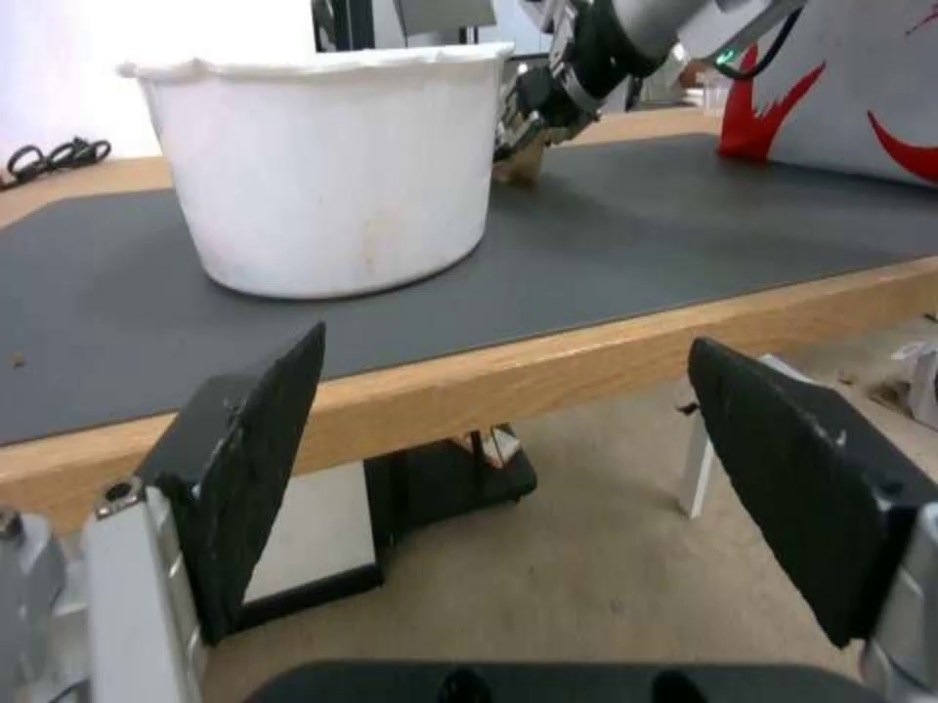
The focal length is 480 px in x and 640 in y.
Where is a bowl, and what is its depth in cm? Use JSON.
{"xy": [332, 167], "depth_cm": 23.4}
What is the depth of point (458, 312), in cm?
26.1
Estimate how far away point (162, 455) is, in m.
0.083
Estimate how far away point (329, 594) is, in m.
1.072
